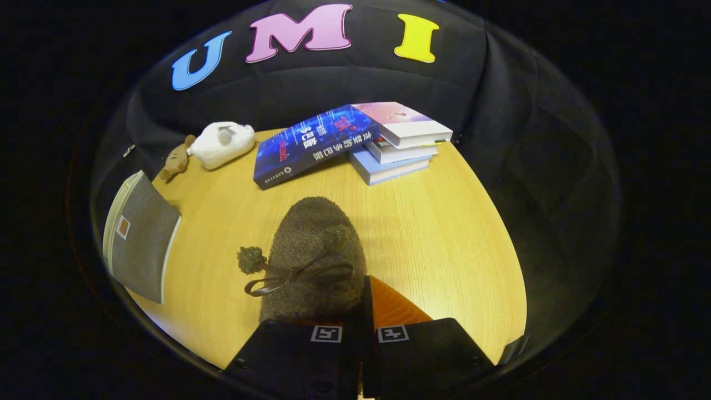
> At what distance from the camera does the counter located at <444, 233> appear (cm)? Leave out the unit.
28.5
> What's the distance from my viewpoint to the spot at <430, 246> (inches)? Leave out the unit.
10.6
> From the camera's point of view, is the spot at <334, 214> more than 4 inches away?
yes
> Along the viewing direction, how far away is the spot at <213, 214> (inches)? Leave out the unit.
11.6
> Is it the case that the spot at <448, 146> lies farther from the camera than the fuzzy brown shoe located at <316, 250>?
yes
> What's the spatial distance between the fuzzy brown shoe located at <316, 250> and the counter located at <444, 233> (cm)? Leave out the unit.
23.8
